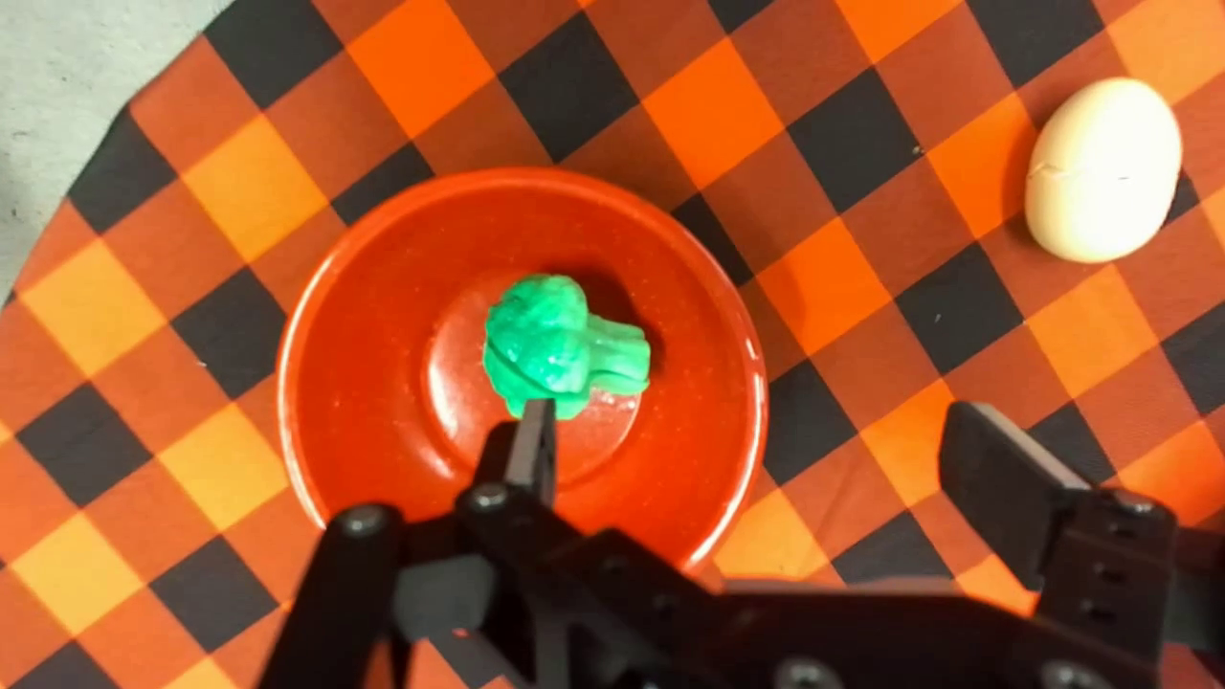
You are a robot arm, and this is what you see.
How long is the egg seen at (1107, 149), as best you can tell?
6.3 centimeters.
